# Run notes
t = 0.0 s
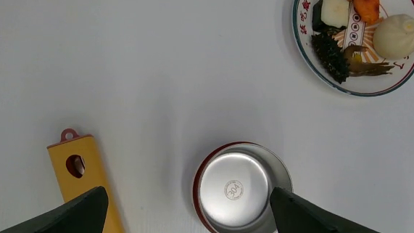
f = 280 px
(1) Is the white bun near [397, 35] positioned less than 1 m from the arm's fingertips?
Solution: yes
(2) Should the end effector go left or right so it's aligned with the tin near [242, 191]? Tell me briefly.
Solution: Pretty sure it's right.
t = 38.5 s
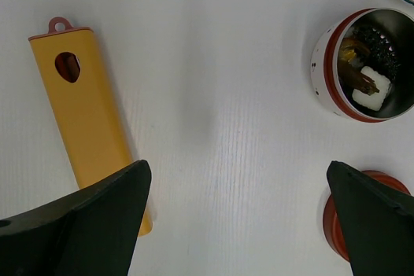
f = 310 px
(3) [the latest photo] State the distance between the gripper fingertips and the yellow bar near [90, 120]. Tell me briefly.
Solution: roughly 0.188 m
